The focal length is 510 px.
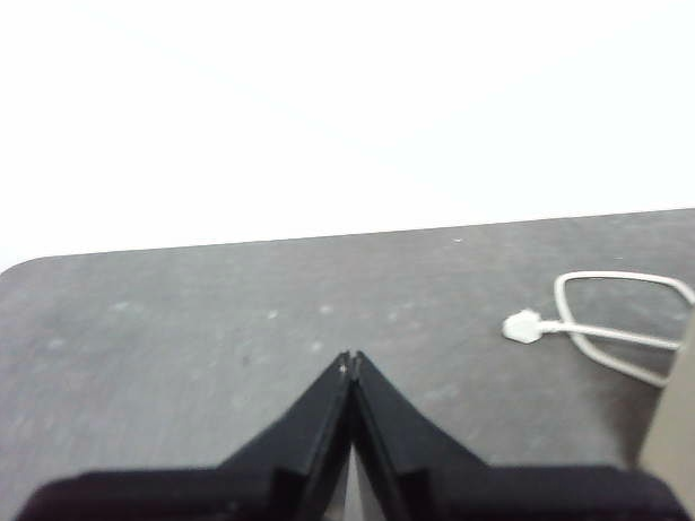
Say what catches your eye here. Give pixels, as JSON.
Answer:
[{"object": "white cord", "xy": [614, 333]}]

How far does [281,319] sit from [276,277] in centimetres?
9.5

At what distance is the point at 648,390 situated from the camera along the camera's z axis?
1.626ft

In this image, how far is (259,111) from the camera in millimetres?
687

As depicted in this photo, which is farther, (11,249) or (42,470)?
(11,249)

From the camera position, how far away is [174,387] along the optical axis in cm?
50.9

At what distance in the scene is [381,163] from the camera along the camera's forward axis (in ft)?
2.447

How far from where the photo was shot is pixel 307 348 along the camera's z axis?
557 mm

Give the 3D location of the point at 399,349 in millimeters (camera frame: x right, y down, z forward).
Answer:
(56, 97, 553)

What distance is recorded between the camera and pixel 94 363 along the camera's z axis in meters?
0.541

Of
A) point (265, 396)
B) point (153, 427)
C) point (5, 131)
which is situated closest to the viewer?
point (153, 427)

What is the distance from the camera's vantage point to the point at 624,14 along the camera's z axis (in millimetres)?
686

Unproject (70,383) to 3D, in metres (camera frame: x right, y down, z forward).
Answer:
(-0.276, 0.123, 0.516)

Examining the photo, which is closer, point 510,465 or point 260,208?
point 510,465

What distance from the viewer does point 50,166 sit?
686 millimetres

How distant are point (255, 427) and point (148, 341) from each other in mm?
185

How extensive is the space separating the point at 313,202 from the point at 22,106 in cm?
38.8

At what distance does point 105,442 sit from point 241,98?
439mm
